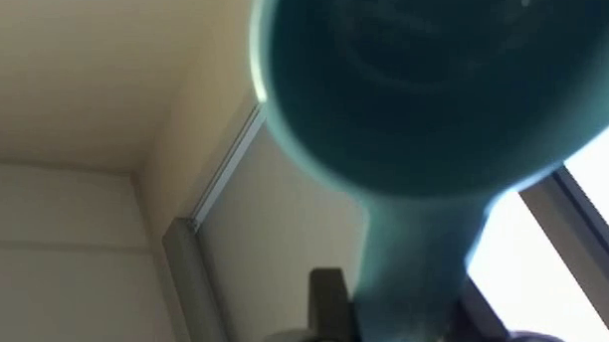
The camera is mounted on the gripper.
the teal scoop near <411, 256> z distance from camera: 14.1 cm
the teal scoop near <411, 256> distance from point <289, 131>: 3.8 cm
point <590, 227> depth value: 116.9 cm
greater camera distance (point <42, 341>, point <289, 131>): Point <42, 341>
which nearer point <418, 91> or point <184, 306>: Point <418, 91>
